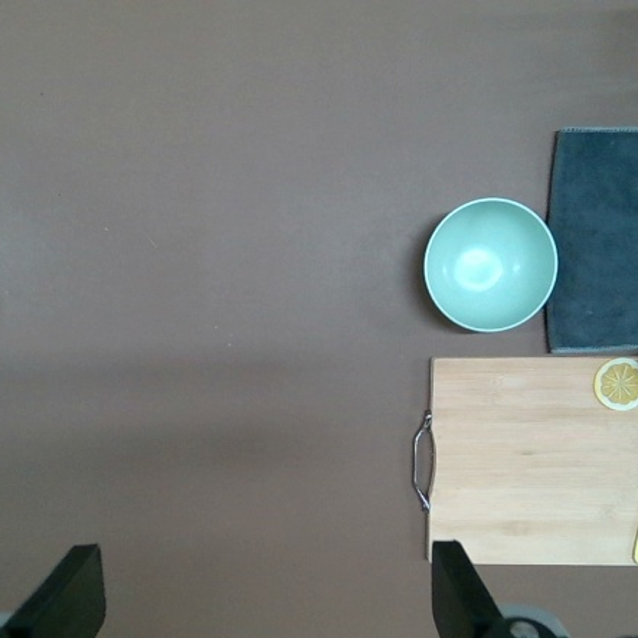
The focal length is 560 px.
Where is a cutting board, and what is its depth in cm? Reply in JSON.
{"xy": [540, 468], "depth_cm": 61.8}
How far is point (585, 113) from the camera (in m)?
0.587
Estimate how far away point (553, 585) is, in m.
0.636
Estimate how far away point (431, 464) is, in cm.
62.6
